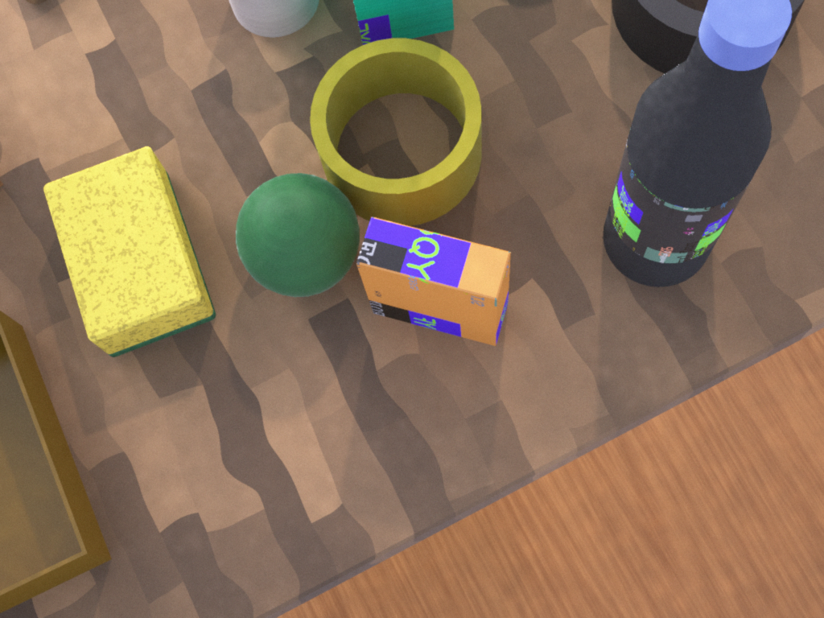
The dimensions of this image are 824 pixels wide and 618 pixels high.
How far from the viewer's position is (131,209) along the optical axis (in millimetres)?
610

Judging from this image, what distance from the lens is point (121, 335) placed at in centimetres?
59.8

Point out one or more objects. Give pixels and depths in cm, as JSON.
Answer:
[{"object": "ball", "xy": [297, 235], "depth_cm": 57.0}, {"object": "sponge", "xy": [128, 253], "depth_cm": 60.2}]

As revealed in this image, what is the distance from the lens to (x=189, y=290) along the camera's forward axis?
594 mm

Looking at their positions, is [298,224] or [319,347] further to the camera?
[319,347]

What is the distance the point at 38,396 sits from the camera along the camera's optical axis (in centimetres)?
59.9

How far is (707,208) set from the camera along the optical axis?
0.507 m

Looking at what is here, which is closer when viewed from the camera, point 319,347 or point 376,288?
point 376,288

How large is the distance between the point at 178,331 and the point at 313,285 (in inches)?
3.54

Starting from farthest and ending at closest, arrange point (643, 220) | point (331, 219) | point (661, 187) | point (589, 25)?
1. point (589, 25)
2. point (331, 219)
3. point (643, 220)
4. point (661, 187)

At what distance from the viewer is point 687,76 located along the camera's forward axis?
445 millimetres

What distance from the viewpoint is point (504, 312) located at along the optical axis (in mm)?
613

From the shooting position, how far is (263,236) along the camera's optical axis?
573mm

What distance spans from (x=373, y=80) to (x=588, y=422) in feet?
0.750

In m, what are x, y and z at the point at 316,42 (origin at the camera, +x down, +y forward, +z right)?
(-0.161, 0.675, -0.058)

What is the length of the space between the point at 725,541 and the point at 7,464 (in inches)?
42.98

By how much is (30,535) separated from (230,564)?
109 millimetres

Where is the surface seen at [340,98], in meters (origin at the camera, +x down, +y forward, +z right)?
(-0.118, 0.628, -0.040)
